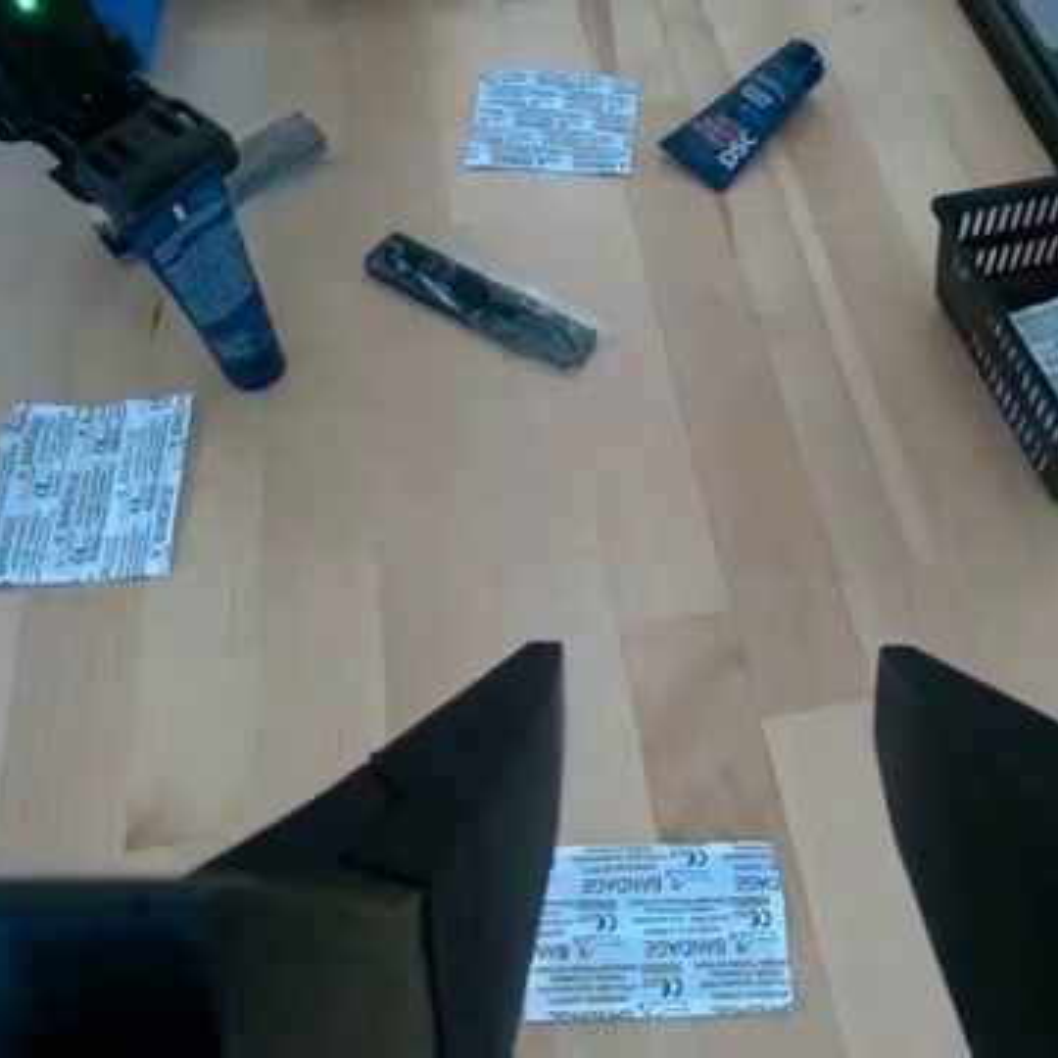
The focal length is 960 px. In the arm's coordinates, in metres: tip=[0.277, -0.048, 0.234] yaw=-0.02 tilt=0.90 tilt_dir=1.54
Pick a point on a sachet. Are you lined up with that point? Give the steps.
Sachet: pixel (659, 927)
Going straight down, the gripper lands at: (660, 960)
Error right in the image: about 0.000 m
Error up in the image: about 0.011 m
Image right, in the arm's axes = (cos(yaw), sin(yaw)) = (cos(-0.02), sin(-0.02)) = (1.000, -0.020)
Image up, in the arm's axes = (-sin(yaw), cos(yaw)) = (0.020, 1.000)
Move = error right * image right + error up * image up = 0.000 * (1.000, -0.020) + 0.011 * (0.020, 1.000) = (0.000, 0.011) m
New position = tip + move = (0.277, -0.048) + (0.000, 0.011) = (0.277, -0.037) m
Distance to move = sqrt(0.000^2 + 0.011^2) = 0.011 m
Lined up (within 0.02 m)? 0.011 < 0.02, so yes
